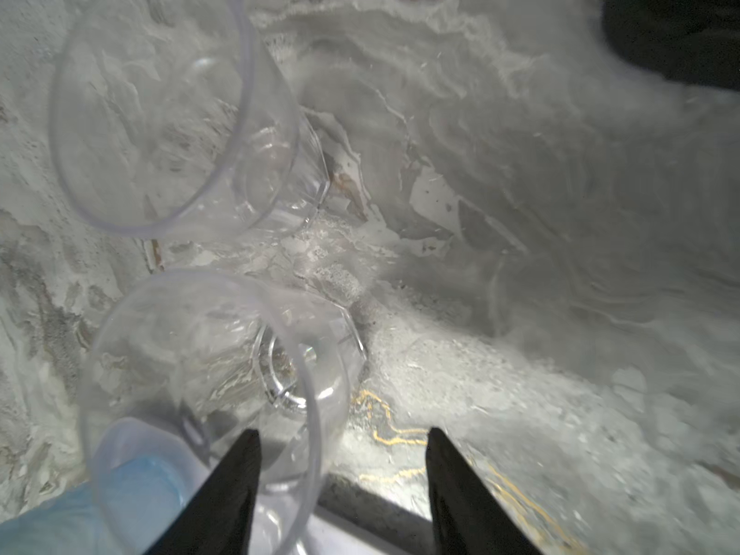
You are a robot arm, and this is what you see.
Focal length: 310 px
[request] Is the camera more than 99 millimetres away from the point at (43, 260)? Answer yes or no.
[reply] Yes
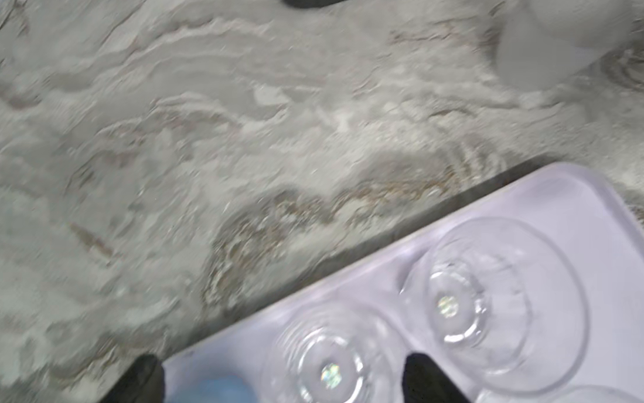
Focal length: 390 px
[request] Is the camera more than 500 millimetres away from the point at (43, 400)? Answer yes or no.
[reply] No
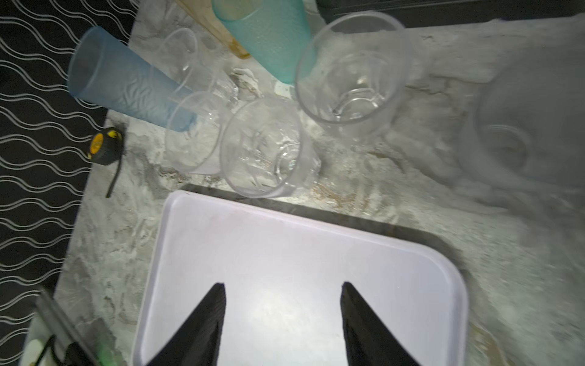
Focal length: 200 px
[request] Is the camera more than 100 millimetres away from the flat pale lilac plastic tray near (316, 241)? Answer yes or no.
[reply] Yes
